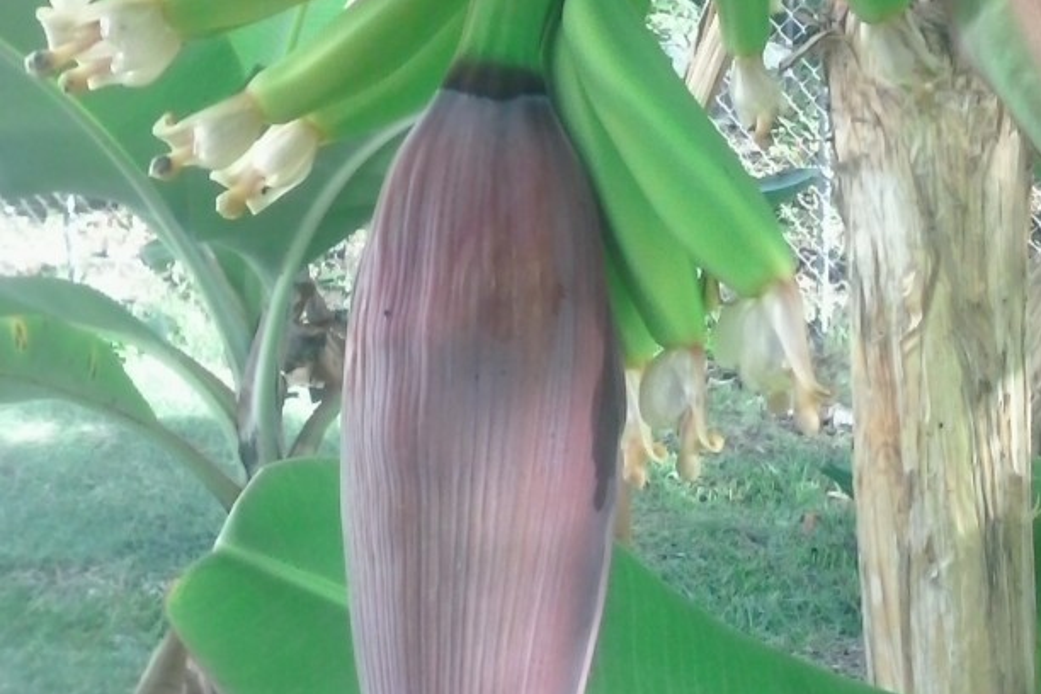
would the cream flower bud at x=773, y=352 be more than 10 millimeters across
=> yes
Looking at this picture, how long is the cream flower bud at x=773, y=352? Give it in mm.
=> 42
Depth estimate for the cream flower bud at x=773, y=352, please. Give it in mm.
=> 534
